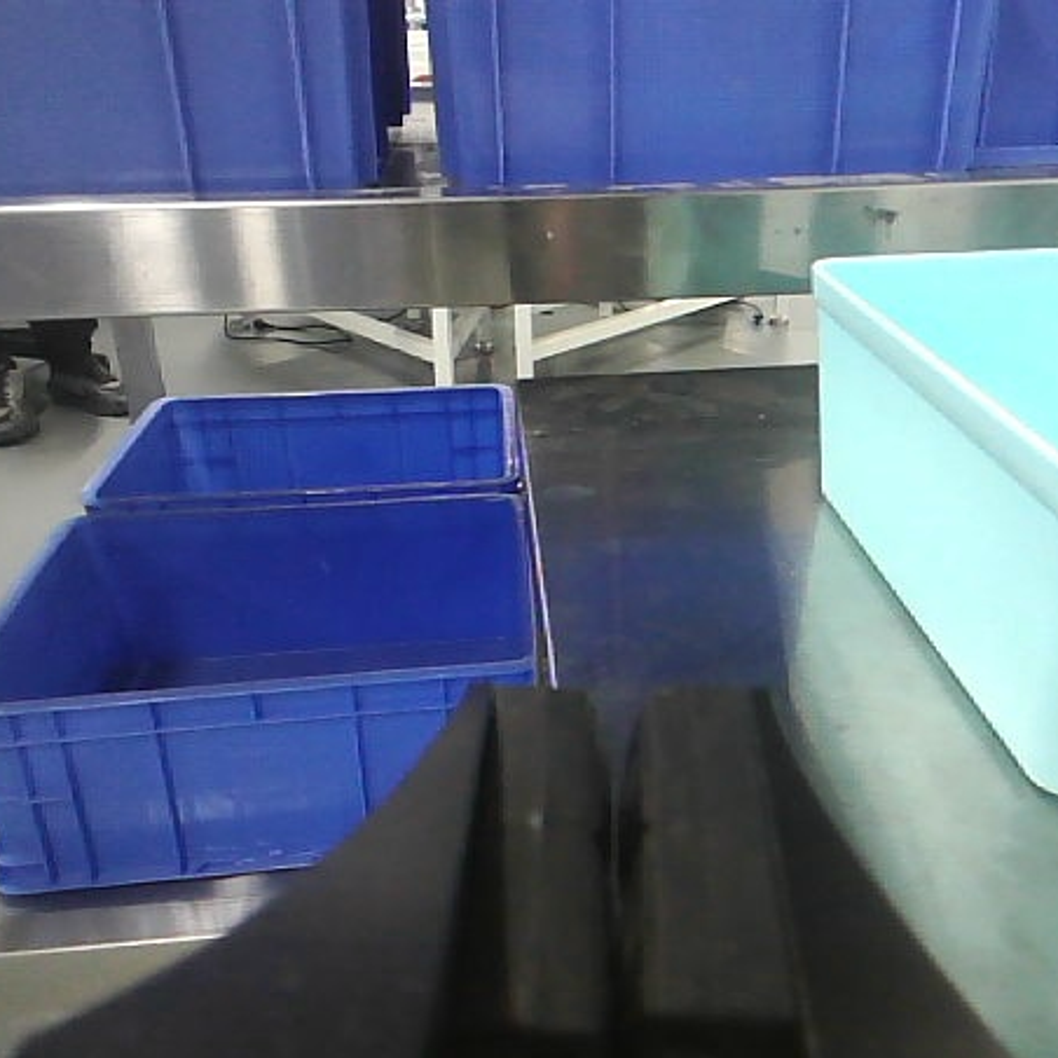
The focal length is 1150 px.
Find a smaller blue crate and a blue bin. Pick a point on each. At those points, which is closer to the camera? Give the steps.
Smaller blue crate: at (249, 450), depth ≈ 115.0 cm
Blue bin: at (623, 92), depth ≈ 66.1 cm
Depths: 66.1 < 115.0
Answer: blue bin
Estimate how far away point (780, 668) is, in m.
0.380
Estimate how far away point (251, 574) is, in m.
0.997
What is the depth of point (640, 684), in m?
0.373
